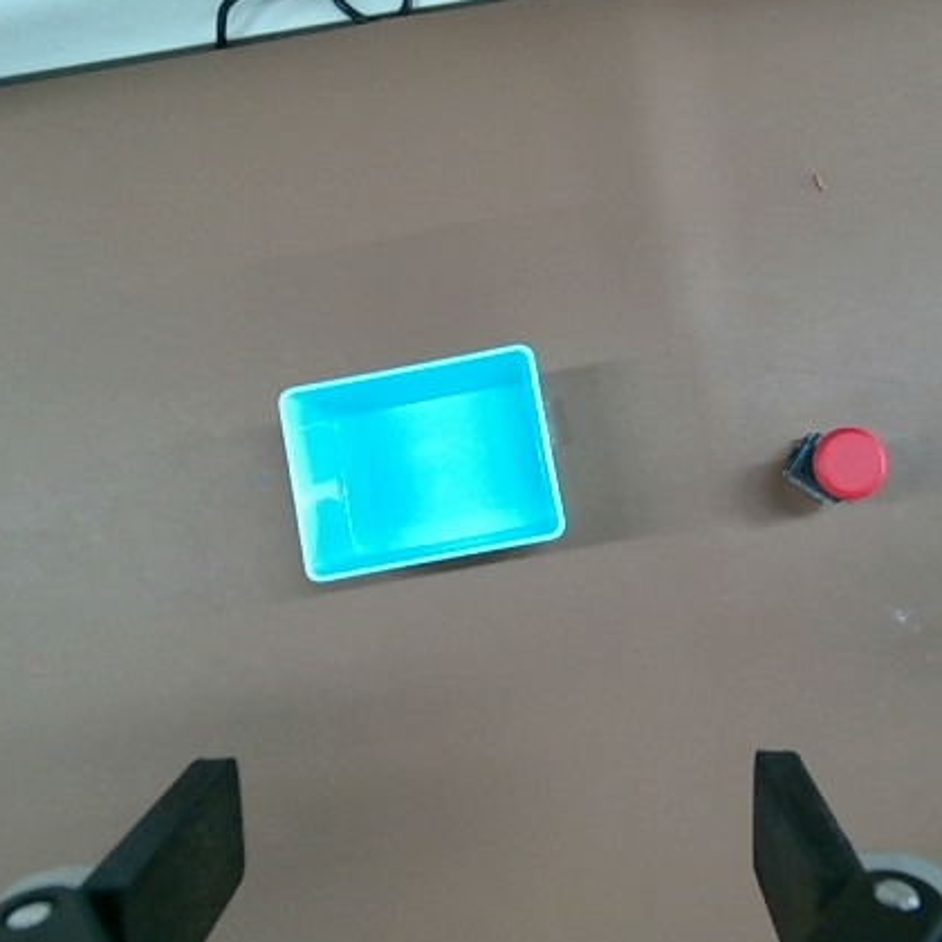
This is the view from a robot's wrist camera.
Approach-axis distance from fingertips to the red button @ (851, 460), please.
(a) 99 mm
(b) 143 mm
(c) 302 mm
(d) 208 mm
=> (c)
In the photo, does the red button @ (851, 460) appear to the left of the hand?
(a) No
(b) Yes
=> (a)
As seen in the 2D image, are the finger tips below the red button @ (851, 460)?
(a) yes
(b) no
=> (a)
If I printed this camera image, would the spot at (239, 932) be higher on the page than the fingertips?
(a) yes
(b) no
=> (b)
